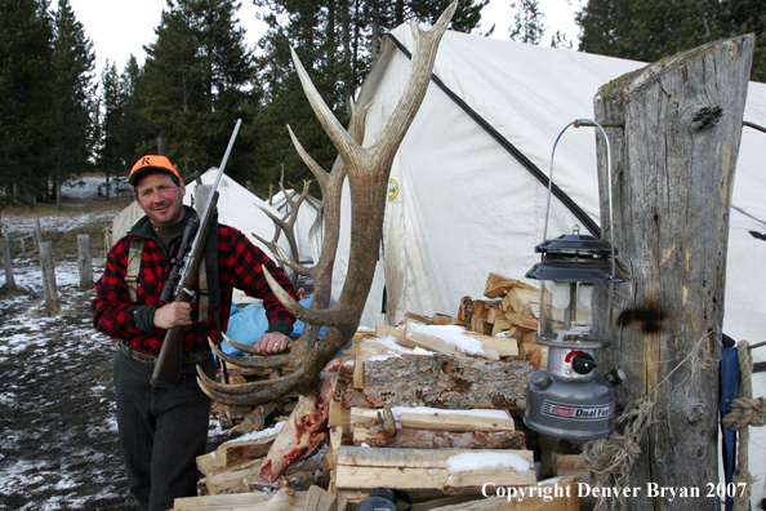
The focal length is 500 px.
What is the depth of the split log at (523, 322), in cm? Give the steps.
Edges: (504, 316), (538, 325)
Actual size ≈ 21.3 cm
Size in the image = √((538 − 504)² + (325 − 316)²) = 35 px
Distance = focal length × actual size ÷ size in the image = 500 × 21.3 ÷ 35 = 304.3 cm
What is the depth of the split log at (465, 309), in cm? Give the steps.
Edges: (469, 296), (464, 322)
Actual size ≈ 19.8 cm
Size in the image = √((469 − 464)² + (322 − 296)²) = 26 px
Distance = focal length × actual size ÷ size in the image = 500 × 19.8 ÷ 26 = 380.8 cm
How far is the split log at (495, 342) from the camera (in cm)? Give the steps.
Edges: (466, 334), (517, 341)
Actual size ≈ 27.7 cm
Size in the image = √((517 − 466)² + (341 − 334)²) = 51 px
Distance = focal length × actual size ÷ size in the image = 500 × 27.7 ÷ 51 = 271.6 cm
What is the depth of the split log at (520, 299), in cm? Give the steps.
Edges: (506, 296), (539, 296)
Actual size ≈ 21.8 cm
Size in the image = 539 − 506 = 33 px
Distance = focal length × actual size ÷ size in the image = 500 × 21.8 ÷ 33 = 330.3 cm
